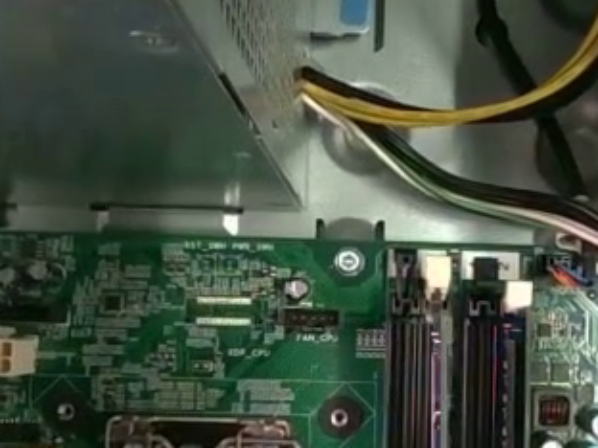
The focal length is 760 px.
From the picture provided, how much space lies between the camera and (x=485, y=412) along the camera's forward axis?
197mm

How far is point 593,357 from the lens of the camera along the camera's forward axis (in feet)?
0.669

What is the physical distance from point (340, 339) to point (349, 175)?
4.9 centimetres

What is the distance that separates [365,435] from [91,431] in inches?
2.98

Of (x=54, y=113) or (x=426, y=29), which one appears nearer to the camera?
(x=54, y=113)

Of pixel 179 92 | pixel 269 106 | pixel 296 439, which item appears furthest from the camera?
pixel 296 439

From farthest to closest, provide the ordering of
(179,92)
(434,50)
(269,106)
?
(434,50) → (269,106) → (179,92)

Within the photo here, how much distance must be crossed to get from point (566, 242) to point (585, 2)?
7.6cm

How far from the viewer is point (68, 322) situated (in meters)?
0.219

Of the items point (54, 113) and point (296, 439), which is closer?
point (54, 113)

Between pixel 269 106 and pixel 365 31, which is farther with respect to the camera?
pixel 365 31

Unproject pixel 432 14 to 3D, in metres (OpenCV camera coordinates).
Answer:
(0.041, -0.063, 0.232)

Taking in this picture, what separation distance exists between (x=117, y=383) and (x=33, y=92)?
0.120 metres

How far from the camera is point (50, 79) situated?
10.7cm

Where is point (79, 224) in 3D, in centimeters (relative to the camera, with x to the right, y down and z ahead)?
(-6.2, 0.1, 22.8)

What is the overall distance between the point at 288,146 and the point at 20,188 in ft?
0.246

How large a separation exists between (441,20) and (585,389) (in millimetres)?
117

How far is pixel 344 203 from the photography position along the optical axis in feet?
0.742

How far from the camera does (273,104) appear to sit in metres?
0.151

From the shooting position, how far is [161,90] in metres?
0.110

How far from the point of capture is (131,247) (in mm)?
220

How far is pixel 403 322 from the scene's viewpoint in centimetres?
20.7

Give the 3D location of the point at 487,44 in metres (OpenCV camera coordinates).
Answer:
(0.057, -0.054, 0.228)
